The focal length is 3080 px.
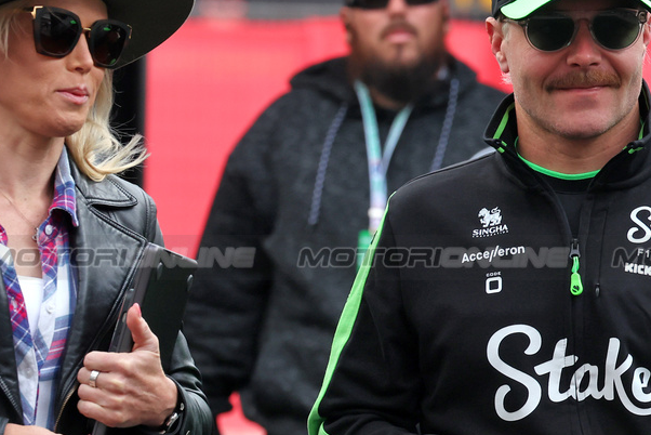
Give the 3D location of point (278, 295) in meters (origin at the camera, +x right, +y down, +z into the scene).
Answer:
(-0.12, 0.21, 8.04)

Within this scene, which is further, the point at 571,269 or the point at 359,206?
the point at 359,206

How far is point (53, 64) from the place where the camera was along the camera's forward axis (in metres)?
4.84

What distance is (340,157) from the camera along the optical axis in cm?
819

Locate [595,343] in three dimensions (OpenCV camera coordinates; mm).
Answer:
(401, 187, 4575)

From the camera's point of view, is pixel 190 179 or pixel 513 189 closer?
pixel 513 189

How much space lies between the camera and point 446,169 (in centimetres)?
503

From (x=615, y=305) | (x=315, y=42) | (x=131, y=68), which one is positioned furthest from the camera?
(x=315, y=42)

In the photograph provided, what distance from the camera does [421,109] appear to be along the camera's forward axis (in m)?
8.26

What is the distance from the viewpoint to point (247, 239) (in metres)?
8.33

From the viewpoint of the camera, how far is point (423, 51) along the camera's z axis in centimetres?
827

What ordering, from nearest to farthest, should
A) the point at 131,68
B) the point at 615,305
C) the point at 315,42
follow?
1. the point at 615,305
2. the point at 131,68
3. the point at 315,42

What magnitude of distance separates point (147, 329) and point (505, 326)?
1.79 feet

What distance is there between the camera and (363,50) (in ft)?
27.2

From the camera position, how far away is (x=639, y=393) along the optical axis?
14.9 feet

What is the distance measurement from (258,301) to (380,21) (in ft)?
2.70

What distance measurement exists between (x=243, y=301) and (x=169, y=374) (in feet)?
10.1

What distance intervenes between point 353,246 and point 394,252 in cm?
302

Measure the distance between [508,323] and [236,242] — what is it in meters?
3.70

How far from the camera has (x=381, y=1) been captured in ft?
27.5

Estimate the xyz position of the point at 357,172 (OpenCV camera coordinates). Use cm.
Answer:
(8, -12, 811)

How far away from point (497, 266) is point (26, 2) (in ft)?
2.89

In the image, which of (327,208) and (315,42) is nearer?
(327,208)
